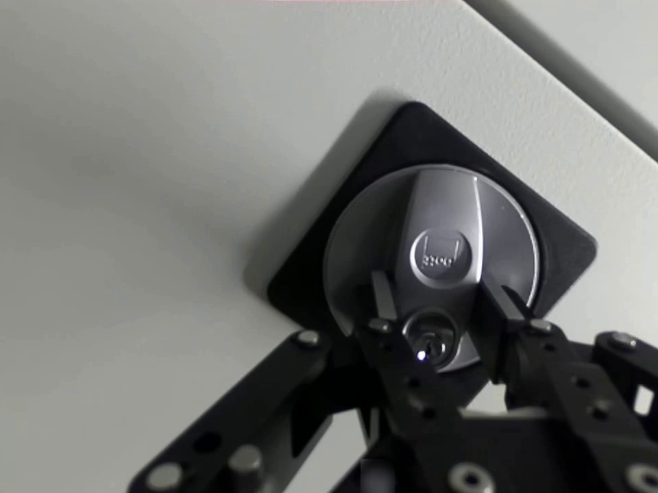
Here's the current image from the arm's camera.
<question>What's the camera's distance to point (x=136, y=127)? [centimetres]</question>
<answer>16.1</answer>
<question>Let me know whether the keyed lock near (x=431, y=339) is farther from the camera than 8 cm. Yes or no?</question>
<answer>Yes</answer>
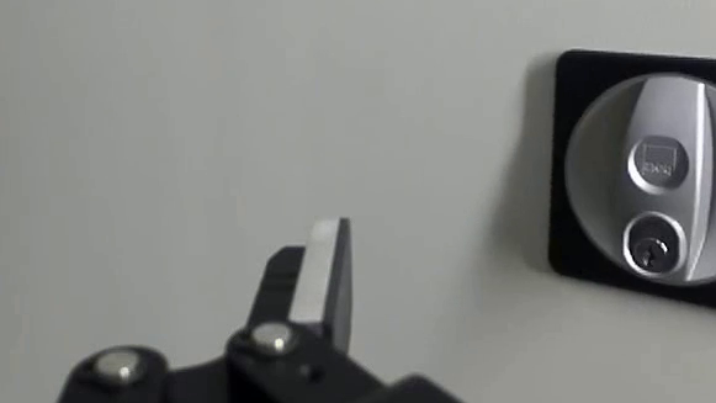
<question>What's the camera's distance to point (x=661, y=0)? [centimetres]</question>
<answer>27.9</answer>
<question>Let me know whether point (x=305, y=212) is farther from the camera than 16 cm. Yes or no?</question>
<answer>Yes</answer>
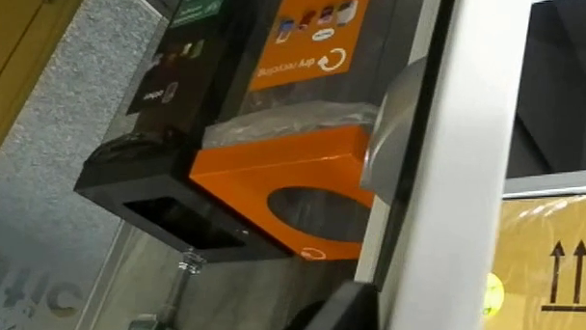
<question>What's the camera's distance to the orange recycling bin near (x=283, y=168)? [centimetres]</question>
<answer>97.8</answer>
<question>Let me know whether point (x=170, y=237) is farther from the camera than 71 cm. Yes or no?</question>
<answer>Yes</answer>
